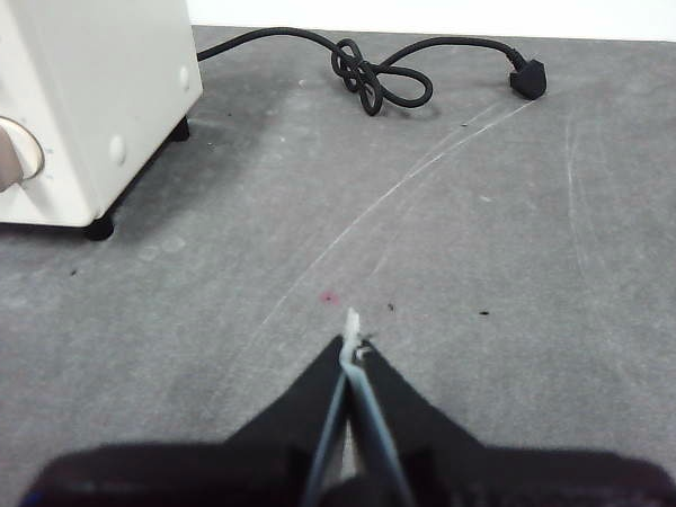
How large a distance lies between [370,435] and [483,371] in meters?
0.176

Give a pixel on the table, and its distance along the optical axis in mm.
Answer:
(523, 264), 318 mm

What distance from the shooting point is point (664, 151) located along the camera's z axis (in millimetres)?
430

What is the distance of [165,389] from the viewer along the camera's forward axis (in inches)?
9.80

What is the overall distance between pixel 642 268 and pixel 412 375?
0.171m

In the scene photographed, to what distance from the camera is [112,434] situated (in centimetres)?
23.1

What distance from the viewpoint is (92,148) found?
294 millimetres

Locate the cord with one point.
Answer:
(372,72)

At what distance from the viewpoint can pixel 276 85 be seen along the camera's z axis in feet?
1.805

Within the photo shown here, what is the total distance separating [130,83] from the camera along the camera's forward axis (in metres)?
0.328

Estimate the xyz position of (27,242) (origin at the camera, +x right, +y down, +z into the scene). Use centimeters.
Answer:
(-20.2, -0.7, 33.8)

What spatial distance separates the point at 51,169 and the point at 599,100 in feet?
1.622

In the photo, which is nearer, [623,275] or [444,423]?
[444,423]

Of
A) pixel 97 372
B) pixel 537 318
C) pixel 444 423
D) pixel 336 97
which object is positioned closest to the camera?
pixel 444 423

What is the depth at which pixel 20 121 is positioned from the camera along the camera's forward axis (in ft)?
0.857

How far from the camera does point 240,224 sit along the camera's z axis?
0.353 meters

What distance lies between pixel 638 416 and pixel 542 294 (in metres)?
0.083

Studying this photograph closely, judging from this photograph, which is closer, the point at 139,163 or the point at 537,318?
the point at 537,318

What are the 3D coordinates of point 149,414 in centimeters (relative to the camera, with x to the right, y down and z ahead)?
(-8.7, 7.4, 23.9)
